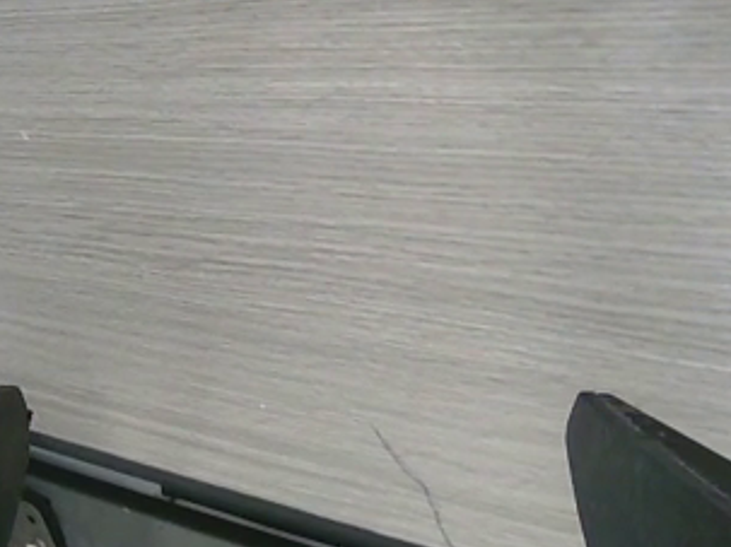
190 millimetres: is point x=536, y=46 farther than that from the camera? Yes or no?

yes

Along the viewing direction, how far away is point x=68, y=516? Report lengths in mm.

approximately 517 millimetres

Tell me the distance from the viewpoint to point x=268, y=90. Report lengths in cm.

approximately 29.9 centimetres

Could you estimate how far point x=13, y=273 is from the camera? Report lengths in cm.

approximately 41.9 centimetres

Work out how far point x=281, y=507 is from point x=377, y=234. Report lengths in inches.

approximately 6.9 inches

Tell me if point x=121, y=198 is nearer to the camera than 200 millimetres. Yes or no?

no

